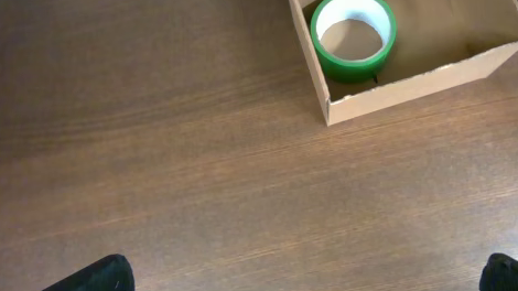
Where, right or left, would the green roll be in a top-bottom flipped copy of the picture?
Right

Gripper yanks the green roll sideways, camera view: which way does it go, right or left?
Left

